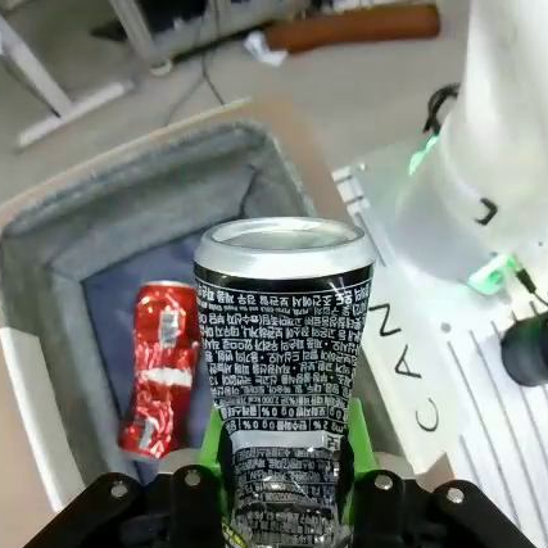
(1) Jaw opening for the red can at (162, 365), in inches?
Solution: About 1.8 inches.
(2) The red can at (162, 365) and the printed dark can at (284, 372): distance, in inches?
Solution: About 9.0 inches.
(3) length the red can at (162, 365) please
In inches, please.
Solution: About 5.1 inches.
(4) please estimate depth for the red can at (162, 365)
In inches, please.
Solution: About 13.0 inches.
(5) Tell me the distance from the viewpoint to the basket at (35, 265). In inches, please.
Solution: About 14.0 inches.
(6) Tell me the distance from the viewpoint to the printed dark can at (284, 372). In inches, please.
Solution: About 4.5 inches.
